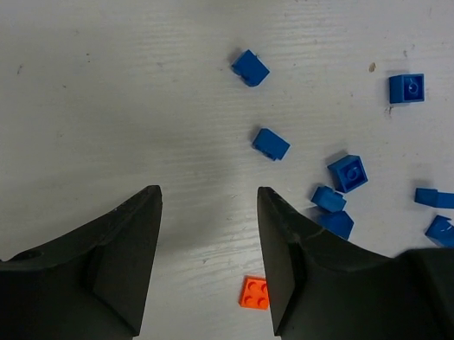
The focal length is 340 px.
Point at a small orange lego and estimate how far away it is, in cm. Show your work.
Location: (254, 297)
Edge pixels: (253, 308), (257, 277)
Span in pixels = √((257 - 253)² + (308 - 277)²) = 31 px
True span ≈ 1.7 cm
Distance from the camera = focal length × true span / span in pixels = 340 × 1.7 / 31 = 18.6 cm
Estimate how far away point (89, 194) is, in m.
0.157
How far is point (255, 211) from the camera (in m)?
0.180
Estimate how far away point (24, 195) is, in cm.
15.0
